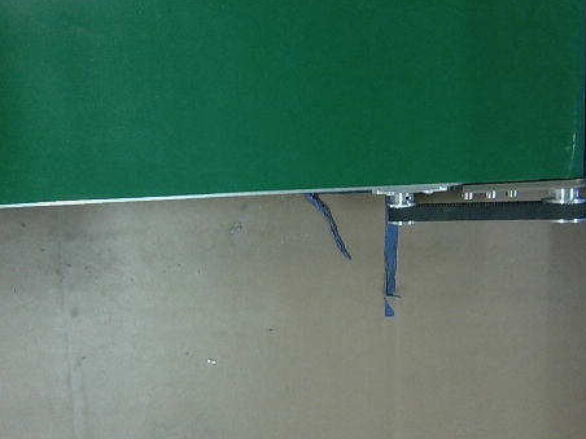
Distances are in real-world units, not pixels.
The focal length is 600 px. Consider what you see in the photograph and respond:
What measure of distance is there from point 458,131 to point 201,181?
0.164m

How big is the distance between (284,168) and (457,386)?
0.229m

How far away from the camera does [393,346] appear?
0.465 meters

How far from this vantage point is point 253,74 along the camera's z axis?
1.236 ft

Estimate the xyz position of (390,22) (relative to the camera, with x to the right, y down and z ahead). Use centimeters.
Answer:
(6.0, -12.0, 37.2)

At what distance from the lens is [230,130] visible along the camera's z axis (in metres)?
0.380

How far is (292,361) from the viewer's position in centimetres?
46.8

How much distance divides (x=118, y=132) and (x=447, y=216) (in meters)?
0.219

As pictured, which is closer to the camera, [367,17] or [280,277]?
[367,17]

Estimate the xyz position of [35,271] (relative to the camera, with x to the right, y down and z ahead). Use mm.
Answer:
(-197, 40, 464)

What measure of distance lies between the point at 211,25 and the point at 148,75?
0.164ft

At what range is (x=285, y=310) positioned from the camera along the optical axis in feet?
1.522

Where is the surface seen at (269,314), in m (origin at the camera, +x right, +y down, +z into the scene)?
(-0.019, 0.073, 0.465)

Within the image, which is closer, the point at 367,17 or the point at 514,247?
the point at 367,17

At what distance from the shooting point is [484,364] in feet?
1.527

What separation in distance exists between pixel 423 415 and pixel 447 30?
28.9 centimetres

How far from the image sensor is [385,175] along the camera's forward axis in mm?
379

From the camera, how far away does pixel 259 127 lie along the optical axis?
37.9 cm

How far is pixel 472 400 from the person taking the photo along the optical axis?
0.469 m

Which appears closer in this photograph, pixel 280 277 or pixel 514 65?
pixel 514 65

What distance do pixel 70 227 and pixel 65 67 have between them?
0.432 feet
